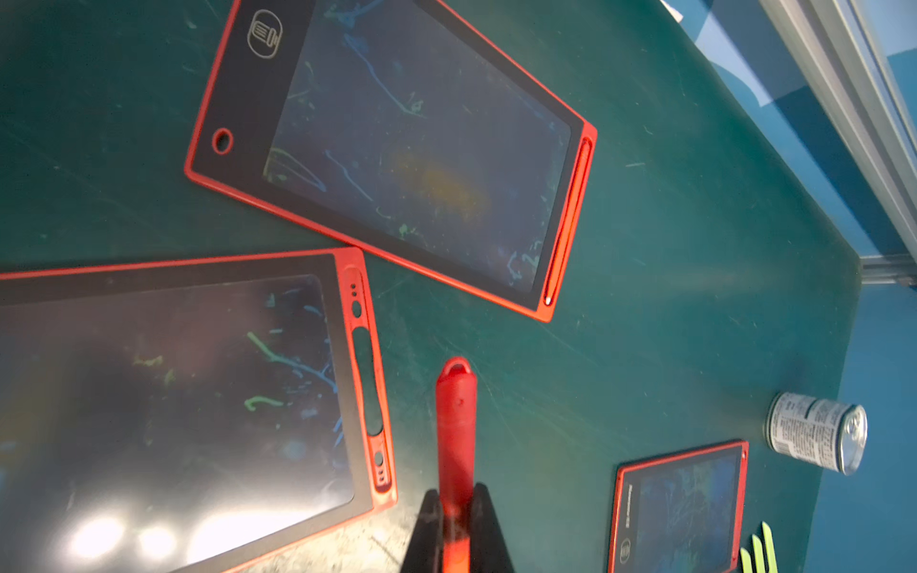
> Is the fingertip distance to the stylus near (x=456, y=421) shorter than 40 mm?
Yes
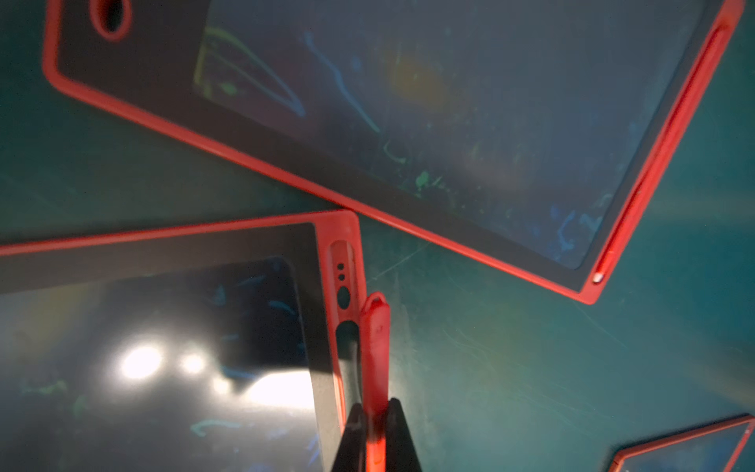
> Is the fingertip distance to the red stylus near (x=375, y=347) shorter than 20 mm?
No
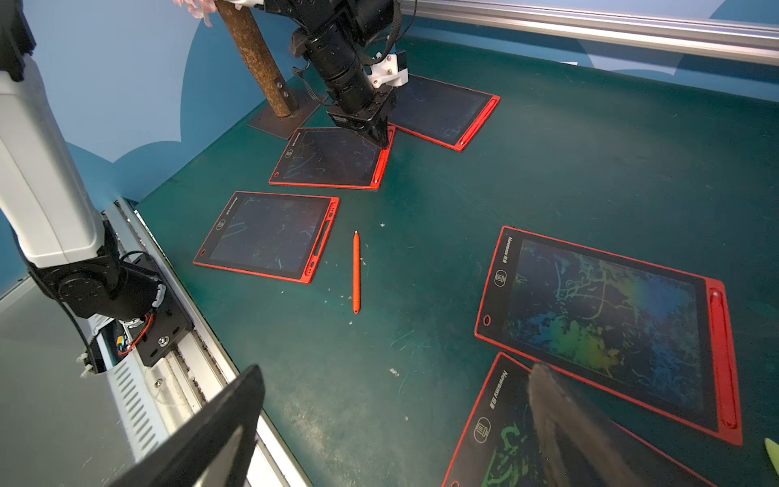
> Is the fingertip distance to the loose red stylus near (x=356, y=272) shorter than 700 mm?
Yes
